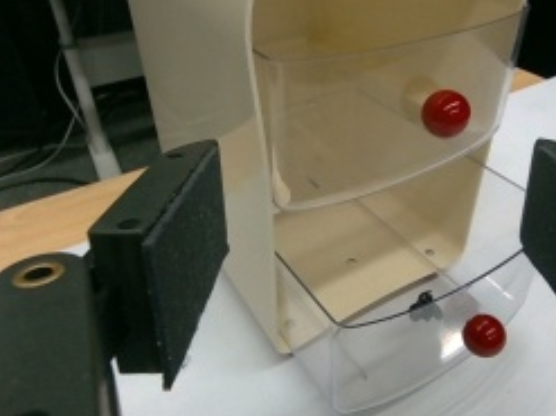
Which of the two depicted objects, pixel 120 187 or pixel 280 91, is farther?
pixel 120 187

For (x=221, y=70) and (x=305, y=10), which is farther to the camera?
(x=305, y=10)

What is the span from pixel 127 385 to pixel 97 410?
22.1cm

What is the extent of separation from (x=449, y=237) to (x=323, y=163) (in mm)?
137

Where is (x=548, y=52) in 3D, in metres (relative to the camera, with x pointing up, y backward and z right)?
(0.350, -1.022, 0.607)

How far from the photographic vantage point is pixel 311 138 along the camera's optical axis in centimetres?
16.7

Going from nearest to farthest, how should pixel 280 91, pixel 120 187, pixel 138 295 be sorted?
pixel 138 295
pixel 280 91
pixel 120 187

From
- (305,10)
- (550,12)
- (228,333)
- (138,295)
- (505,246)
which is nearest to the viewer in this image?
(138,295)

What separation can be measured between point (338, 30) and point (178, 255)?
253 millimetres

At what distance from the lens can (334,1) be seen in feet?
0.973

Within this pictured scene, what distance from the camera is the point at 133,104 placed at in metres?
2.088

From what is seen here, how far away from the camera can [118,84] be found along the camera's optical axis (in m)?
1.938

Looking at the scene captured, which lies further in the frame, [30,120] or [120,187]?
[30,120]

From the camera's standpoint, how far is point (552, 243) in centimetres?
9.7

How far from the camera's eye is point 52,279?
0.075 meters

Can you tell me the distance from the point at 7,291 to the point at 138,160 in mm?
1756

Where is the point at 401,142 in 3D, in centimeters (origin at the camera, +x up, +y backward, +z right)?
(2.5, -18.1, 4.7)

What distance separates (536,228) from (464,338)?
10.2cm

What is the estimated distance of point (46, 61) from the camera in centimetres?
169.4

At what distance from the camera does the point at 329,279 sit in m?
0.273

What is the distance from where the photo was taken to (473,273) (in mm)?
267

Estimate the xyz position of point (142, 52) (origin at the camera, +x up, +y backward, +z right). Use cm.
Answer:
(8.5, -27.5, -7.3)

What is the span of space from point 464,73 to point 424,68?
22mm
